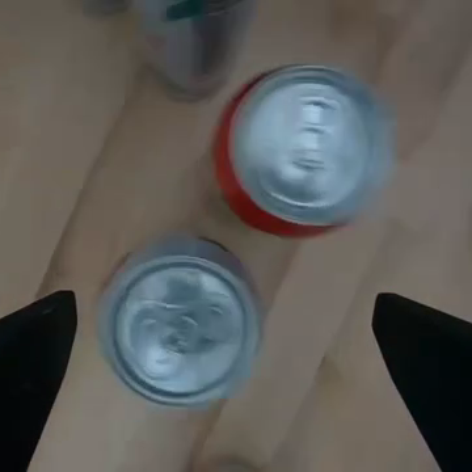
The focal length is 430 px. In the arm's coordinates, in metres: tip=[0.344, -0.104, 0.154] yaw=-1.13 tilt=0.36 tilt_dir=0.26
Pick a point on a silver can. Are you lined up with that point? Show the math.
Silver can: at (177, 327)
Going straight down, the gripper lands at: (212, 295)
Gap right in the image: about -0.012 m
Gap up in the image: about -0.011 m
Image right, in the arm's axes = (cos(yaw), sin(yaw)) = (cos(-1.13), sin(-1.13)) = (0.427, -0.904)
Image up, in the arm's axes = (-sin(yaw), cos(yaw)) = (0.904, 0.427)
Move = gap right * image right + gap up * image up = -0.012 * (0.427, -0.904) + (-0.011) * (0.904, 0.427) = (-0.015, 0.006) m
Target = tip + move = (0.344, -0.104) + (-0.015, 0.006) = (0.329, -0.098) m
Distance to move = sqrt((-0.015)^2 + 0.006^2) = 0.016 m
Lined up (within 0.02 m)? 0.016 < 0.02, so yes
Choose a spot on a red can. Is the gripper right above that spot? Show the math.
Red can: at (306, 144)
Going straight down, the gripper lands at: (212, 295)
Gap right in the image: about 0.032 m
Gap up in the image: about 0.052 m
Image right, in the arm's axes = (cos(yaw), sin(yaw)) = (cos(-1.13), sin(-1.13)) = (0.427, -0.904)
Image up, in the arm's axes = (-sin(yaw), cos(yaw)) = (0.904, 0.427)
Move = gap right * image right + gap up * image up = 0.032 * (0.427, -0.904) + 0.052 * (0.904, 0.427) = (0.061, -0.007) m
Target = tip + move = (0.344, -0.104) + (0.061, -0.007) = (0.405, -0.111) m
Distance to move = sqrt(0.061^2 + (-0.007)^2) = 0.061 m
Lined up (within 0.02 m)? 0.061 >= 0.02, so no
